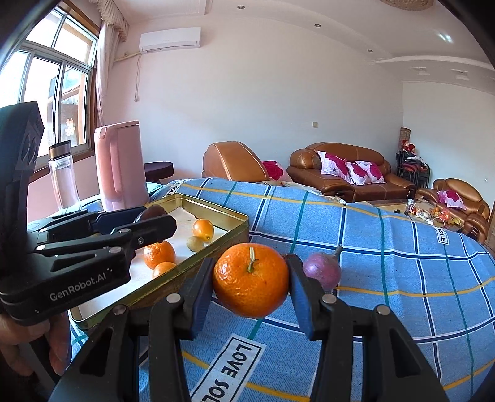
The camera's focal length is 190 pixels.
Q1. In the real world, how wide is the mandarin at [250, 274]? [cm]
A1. Approx. 4.1 cm

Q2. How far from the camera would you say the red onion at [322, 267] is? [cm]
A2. Approx. 20.6 cm

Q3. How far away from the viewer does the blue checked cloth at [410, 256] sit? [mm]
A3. Approx. 231 mm

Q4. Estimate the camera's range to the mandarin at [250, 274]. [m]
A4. Approx. 0.093 m

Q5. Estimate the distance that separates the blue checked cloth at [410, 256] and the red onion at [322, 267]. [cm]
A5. Approx. 18.9 cm

